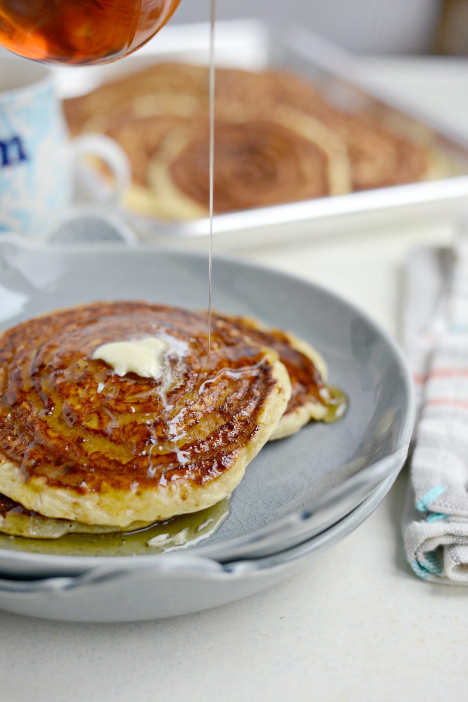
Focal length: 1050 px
Camera-to-melting butter located at (134, 357) range? Measure in centimetres. 38.8
Can you tell how far the spot at (257, 433) is from the camera? Measure in centimetres. 38.1
Can you estimate how far the melting butter located at (134, 357) is from the spot at (111, 417)? Measure in centimetres. 2.5
Camera distance of the spot at (209, 381)? Measure in centimetres. 39.2
